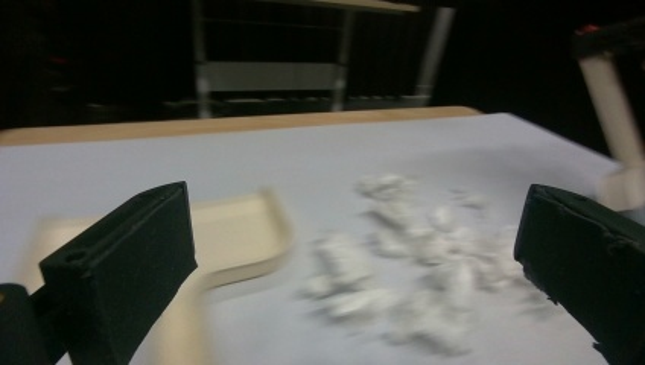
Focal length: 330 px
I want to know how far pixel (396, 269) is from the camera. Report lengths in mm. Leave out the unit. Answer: 262
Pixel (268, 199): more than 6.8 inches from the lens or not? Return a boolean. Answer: true
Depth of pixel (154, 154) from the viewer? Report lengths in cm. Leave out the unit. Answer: 36.9
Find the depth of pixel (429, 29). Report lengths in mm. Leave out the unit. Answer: 2323
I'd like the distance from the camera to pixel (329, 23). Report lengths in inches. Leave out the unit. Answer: 68.6
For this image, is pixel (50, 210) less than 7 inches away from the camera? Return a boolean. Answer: false
